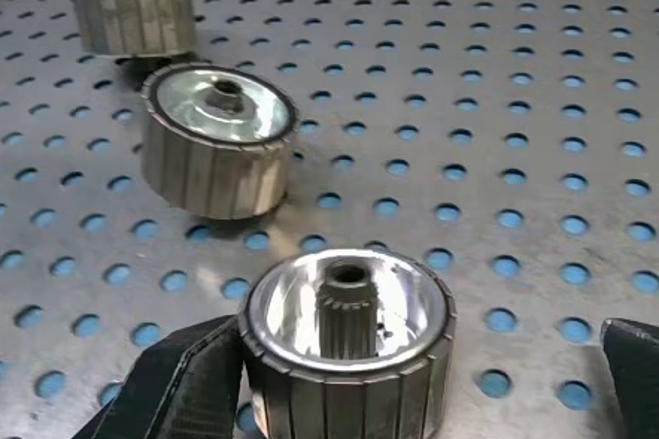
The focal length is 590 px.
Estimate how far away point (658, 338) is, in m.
0.09
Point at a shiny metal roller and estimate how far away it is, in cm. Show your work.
Pixel: (131, 17)
Endpoints: (76, 16), (192, 9)
Apparent size = √((192 − 76)² + (16 − 9)²) = 116 px
Real size ≈ 3.5 cm
Depth = focal length × real size / apparent size = 590 × 3.5 / 116 = 17.8 cm
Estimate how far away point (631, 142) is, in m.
0.16
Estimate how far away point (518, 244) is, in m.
0.14
